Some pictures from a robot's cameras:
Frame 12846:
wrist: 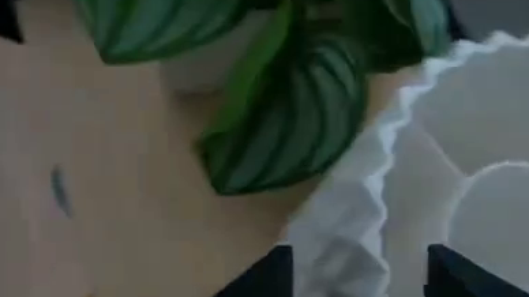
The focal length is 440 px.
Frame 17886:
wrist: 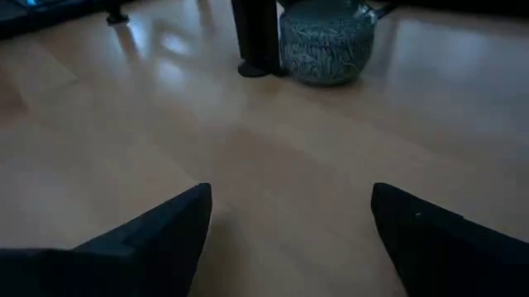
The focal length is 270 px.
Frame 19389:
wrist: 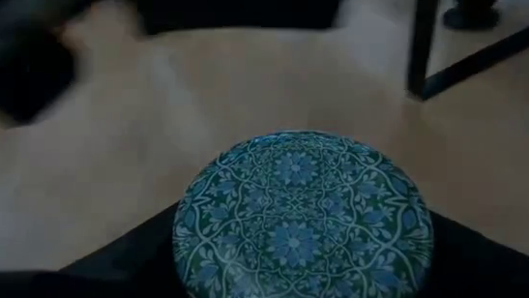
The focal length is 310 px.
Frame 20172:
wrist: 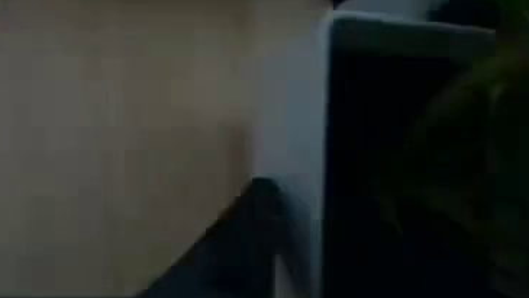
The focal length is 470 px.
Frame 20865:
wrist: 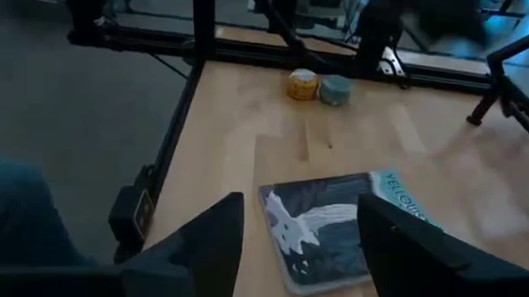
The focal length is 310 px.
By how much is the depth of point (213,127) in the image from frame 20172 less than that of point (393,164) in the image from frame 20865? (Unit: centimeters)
33.8 cm
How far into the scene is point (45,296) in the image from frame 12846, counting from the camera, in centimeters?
29.7 cm
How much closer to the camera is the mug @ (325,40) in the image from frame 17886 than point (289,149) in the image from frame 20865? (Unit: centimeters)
33.7 cm
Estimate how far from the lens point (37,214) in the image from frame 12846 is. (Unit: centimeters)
31.8 cm
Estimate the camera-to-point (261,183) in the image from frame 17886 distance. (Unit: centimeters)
12.8 cm
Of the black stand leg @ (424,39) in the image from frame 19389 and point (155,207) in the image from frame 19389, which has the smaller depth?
point (155,207) in the image from frame 19389
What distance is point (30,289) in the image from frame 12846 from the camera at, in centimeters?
29.8 cm
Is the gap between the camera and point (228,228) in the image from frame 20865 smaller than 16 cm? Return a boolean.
true
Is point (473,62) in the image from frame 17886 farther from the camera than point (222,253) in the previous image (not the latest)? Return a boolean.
true
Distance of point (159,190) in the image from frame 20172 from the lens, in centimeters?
15.4 cm
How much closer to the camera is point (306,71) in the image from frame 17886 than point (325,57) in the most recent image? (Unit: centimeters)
53.0 cm
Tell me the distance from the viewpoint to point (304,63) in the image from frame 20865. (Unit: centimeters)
68.9 cm
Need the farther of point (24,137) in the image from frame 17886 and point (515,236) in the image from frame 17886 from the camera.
point (24,137) in the image from frame 17886
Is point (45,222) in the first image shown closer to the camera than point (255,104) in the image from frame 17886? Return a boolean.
false
